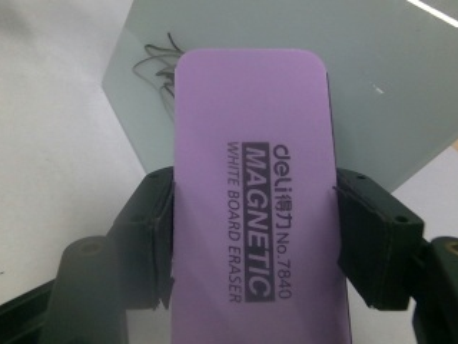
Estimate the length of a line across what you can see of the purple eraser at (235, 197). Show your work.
Actual size ≈ 4.4 cm
Opposite edges: (175, 197), (335, 197)
Size in pixels = 335 − 175 = 160 px
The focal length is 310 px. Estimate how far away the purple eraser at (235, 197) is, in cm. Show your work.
Depth = focal length × actual size ÷ size in pixels = 310 × 4.4 ÷ 160 = 8.5 cm
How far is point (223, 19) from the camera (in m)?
0.165
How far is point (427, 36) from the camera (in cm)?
10.2
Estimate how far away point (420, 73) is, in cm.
10.3
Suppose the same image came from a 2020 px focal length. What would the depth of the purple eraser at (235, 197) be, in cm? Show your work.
Depth = focal length × actual size ÷ size in pixels = 2020 × 4.4 ÷ 160 = 55.5 cm
